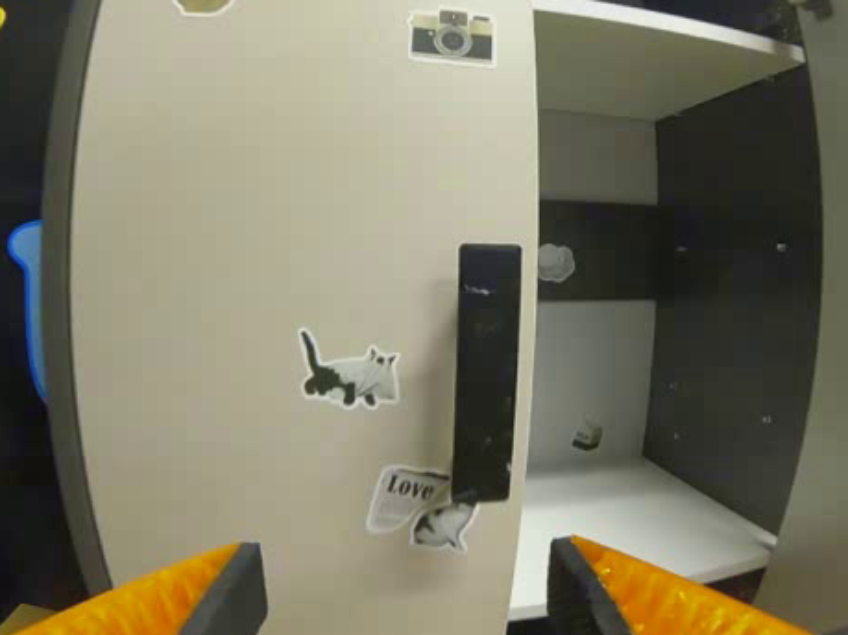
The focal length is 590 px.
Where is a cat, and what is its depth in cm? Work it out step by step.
Location: (355, 381)
Endpoints: (309, 364), (397, 385)
Span in pixels = sqrt((397 - 309)**2 + (385 - 364)**2) = 90 px
True span ~ 4.8 cm
Depth = focal length * true span / span in pixels = 590 * 4.8 / 90 = 31.5 cm
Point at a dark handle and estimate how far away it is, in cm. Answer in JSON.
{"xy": [486, 261], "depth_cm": 27.7}
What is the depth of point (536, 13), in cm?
35.8
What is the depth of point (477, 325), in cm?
27.8
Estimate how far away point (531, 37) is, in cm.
31.2
